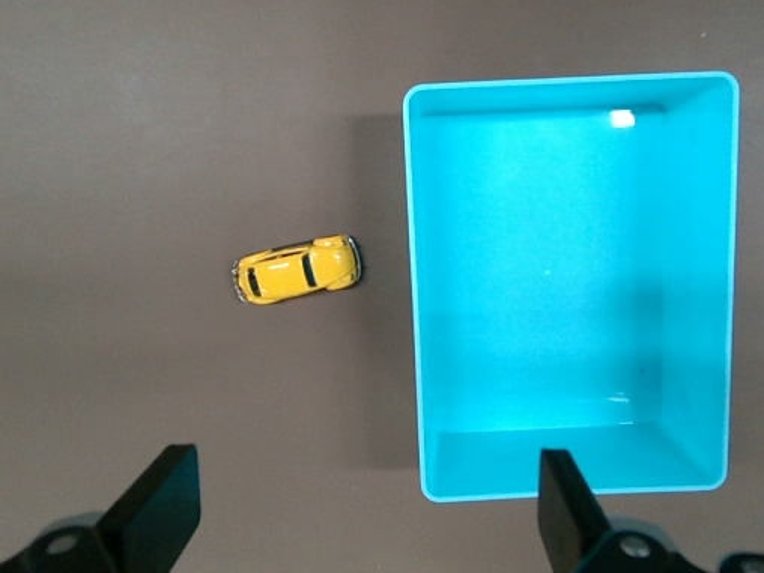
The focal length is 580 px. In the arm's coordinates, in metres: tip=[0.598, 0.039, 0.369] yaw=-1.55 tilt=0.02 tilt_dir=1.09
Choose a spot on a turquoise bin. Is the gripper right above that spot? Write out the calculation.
Turquoise bin: at (575, 199)
Going straight down, the gripper lands at: (404, 273)
Error right in the image ≈ 0.153 m
Error up in the image ≈ 0.066 m
Image right, in the arm's axes = (cos(yaw), sin(yaw)) = (cos(-1.55), sin(-1.55)) = (0.021, -1.000)
Image up, in the arm's axes = (-sin(yaw), cos(yaw)) = (1.000, 0.021)
Move = error right × image right + error up × image up = 0.153 × (0.021, -1.000) + 0.066 × (1.000, 0.021) = (0.069, -0.152) m
Goal = tip + move = (0.598, 0.039) + (0.069, -0.152) = (0.667, -0.113) m
Distance to move = √(0.069² + (-0.152)²) = 0.167 m
Lined up (within 0.02 m)? 0.167 ≥ 0.02, so no
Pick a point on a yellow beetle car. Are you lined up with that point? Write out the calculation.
Yellow beetle car: at (286, 271)
Going straight down, the gripper lands at: (404, 273)
Error right in the image ≈ -0.099 m
Error up in the image ≈ 0.008 m
Image right, in the arm's axes = (cos(yaw), sin(yaw)) = (cos(-1.55), sin(-1.55)) = (0.021, -1.000)
Image up, in the arm's axes = (-sin(yaw), cos(yaw)) = (1.000, 0.021)
Move = error right × image right + error up × image up = -0.099 × (0.021, -1.000) + 0.008 × (1.000, 0.021) = (0.006, 0.099) m
Goal = tip + move = (0.598, 0.039) + (0.006, 0.099) = (0.604, 0.138) m
Distance to move = √(0.006² + 0.099²) = 0.099 m
Lined up (within 0.02 m)? 0.099 ≥ 0.02, so no
